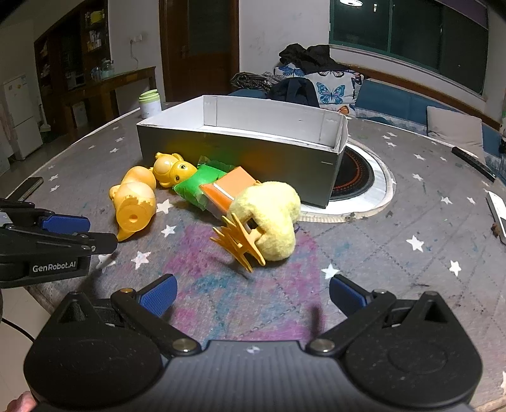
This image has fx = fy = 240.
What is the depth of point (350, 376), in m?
0.043
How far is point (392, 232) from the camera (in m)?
0.233
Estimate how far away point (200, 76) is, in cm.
212.4
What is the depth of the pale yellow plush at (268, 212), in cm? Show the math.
Real span: about 6.1 cm
Endpoints: (247, 188), (295, 242)
Span in pixels = sqrt((295 - 247)^2 + (242 - 188)^2) = 72 px
Depth = focal length * real span / span in pixels = 240 * 6.1 / 72 = 20.3 cm
